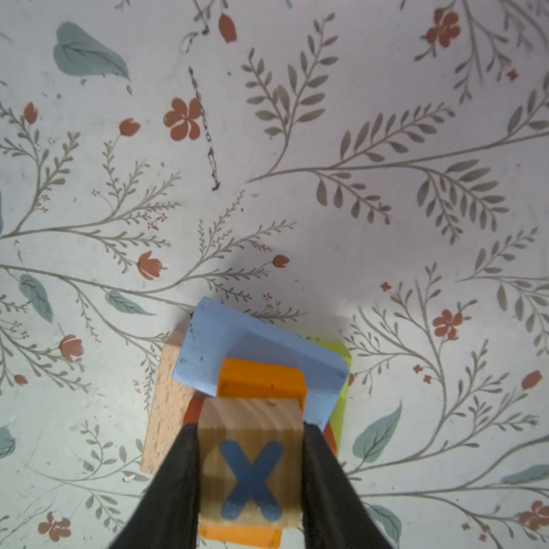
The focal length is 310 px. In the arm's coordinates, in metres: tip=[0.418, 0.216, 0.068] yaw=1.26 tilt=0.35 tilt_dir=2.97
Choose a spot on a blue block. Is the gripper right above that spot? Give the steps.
Blue block: at (225, 334)
Going straight down, the gripper lands at: (248, 442)
Error right in the picture ≈ -0.009 m
Error up in the picture ≈ 0.025 m
Picture right, in the arm's axes = (cos(yaw), sin(yaw)) = (cos(1.26), sin(1.26)) = (0.306, 0.952)
Picture up, in the arm's axes = (-sin(yaw), cos(yaw)) = (-0.952, 0.306)
Move = error right * picture right + error up * picture up = -0.009 * (0.306, 0.952) + 0.025 * (-0.952, 0.306) = (-0.027, -0.001) m
Target = tip + move = (0.418, 0.216) + (-0.027, -0.001) = (0.391, 0.215) m
Length of the move = sqrt((-0.027)^2 + (-0.001)^2) = 0.027 m
Lined up (within 0.02 m)? 0.027 >= 0.02, so no
